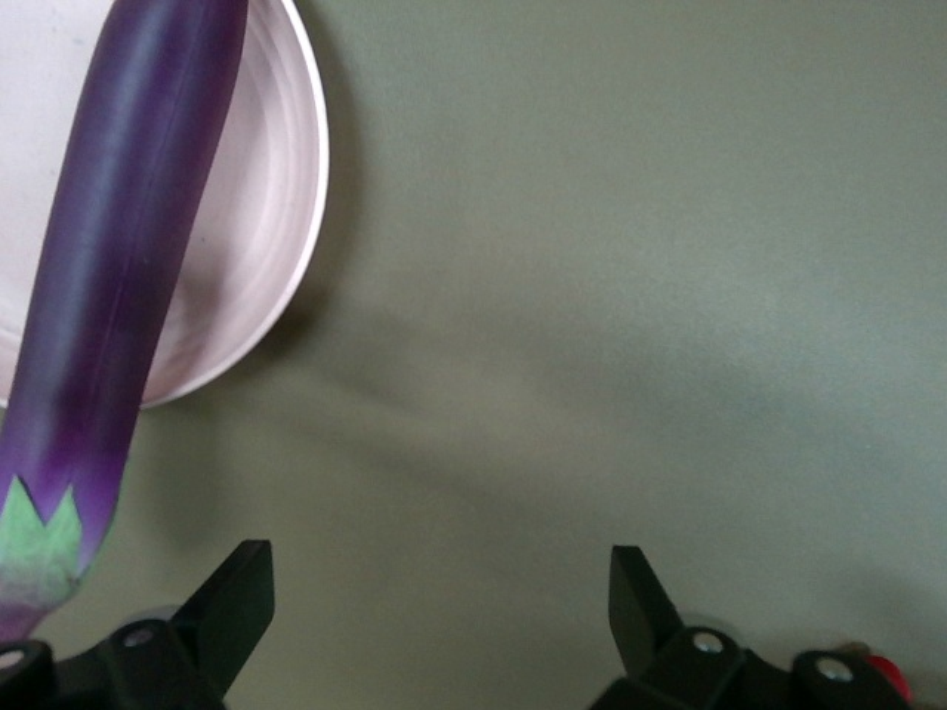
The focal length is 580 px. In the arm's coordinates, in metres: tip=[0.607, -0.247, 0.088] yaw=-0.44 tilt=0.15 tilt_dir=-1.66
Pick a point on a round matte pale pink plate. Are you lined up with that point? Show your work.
Round matte pale pink plate: at (255, 235)
Where the gripper would land: (444, 456)
Offset right in the picture ≈ -0.069 m
Offset up in the picture ≈ 0.097 m
Picture right, in the arm's axes = (cos(yaw), sin(yaw)) = (cos(-0.44), sin(-0.44)) = (0.905, -0.426)
Picture up, in the arm's axes = (-sin(yaw), cos(yaw)) = (0.426, 0.905)
Move = offset right × picture right + offset up × picture up = -0.069 × (0.905, -0.426) + 0.097 × (0.426, 0.905) = (-0.021, 0.117) m
Goal = tip + move = (0.607, -0.247) + (-0.021, 0.117) = (0.586, -0.130) m
Length of the move = √((-0.021)² + 0.117²) = 0.119 m
Lined up (within 0.02 m)? 0.119 ≥ 0.02, so no
